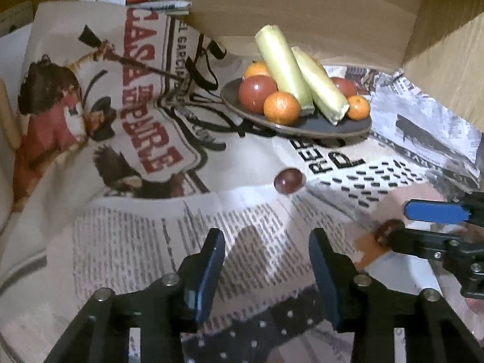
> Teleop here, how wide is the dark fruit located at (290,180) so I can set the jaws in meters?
0.025 metres
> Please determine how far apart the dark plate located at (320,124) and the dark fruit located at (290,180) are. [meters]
0.118 metres
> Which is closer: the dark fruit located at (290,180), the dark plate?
The dark fruit
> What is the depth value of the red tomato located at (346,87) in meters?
0.293 metres
